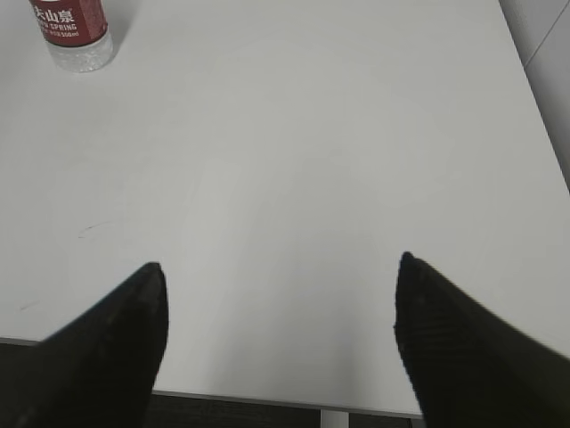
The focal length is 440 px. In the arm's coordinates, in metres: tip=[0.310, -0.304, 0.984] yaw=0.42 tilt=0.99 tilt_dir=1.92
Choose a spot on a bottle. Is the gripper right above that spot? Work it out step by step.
Bottle: pixel (76, 30)
Going straight down, the gripper lands at: (243, 399)
Error right in the picture ≈ -0.177 m
Error up in the picture ≈ 0.330 m
Picture right, in the arm's axes = (cos(yaw), sin(yaw)) = (cos(0.42), sin(0.42)) = (0.913, 0.408)
Picture up, in the arm's axes = (-sin(yaw), cos(yaw)) = (-0.408, 0.913)
Move = error right × picture right + error up × picture up = -0.177 × (0.913, 0.408) + 0.330 × (-0.408, 0.913) = (-0.296, 0.229) m
Goal = tip + move = (0.310, -0.304) + (-0.296, 0.229) = (0.014, -0.075) m
Length of the move = √((-0.296)² + 0.229²) = 0.374 m
Lined up (within 0.02 m)? 0.374 ≥ 0.02, so no
